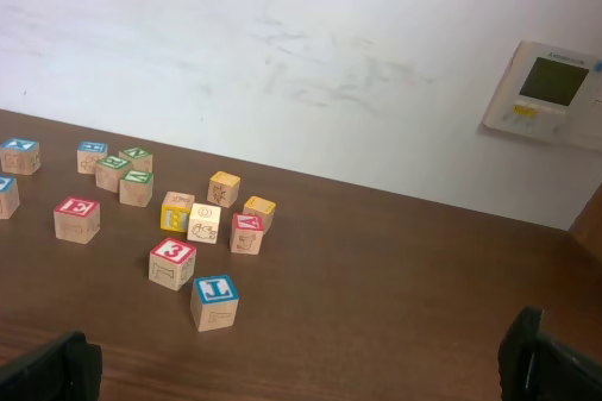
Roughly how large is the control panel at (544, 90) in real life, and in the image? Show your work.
Physical span ≈ 12.6 cm
Edge pixels: (533, 137), (556, 46)
Apparent span = √((556 − 533)² + (137 − 46)²) = 94 px
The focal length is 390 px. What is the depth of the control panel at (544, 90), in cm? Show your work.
Distance from the camera = focal length × physical span / apparent span = 390 × 12.6 / 94 = 52.3 cm
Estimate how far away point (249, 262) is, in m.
0.40
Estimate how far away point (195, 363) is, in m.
0.28
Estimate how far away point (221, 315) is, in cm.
31.0
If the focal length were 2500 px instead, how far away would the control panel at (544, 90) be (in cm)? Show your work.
Distance from the camera = focal length × physical span / apparent span = 2500 × 12.6 / 94 = 335.1 cm
